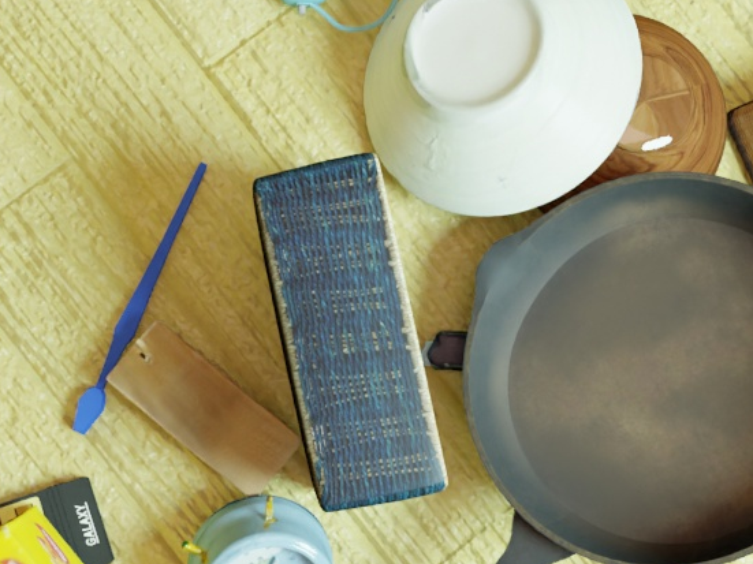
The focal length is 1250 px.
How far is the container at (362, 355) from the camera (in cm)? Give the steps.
Edges: (310, 164), (383, 504)
True size parallel to the image plane ≈ 20.1 cm
Apparent size = √((383 − 310)² + (504 − 164)²) = 348 px
Depth = focal length × true size ÷ apparent size = 1250 × 20.1 ÷ 348 = 72.2 cm
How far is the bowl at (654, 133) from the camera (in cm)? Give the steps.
Edges: (640, 15), (548, 210)
True size parallel to the image plane ≈ 13.5 cm
Apparent size = √((640 − 548)² + (210 − 15)²) = 216 px
Depth = focal length × true size ÷ apparent size = 1250 × 13.5 ÷ 216 = 78.1 cm
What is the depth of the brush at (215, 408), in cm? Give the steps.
Edges: (128, 347), (279, 472)
True size parallel to the image plane ≈ 12.0 cm
Apparent size = √((279 − 128)² + (472 − 347)²) = 196 px
Depth = focal length × true size ÷ apparent size = 1250 × 12.0 ÷ 196 = 76.5 cm
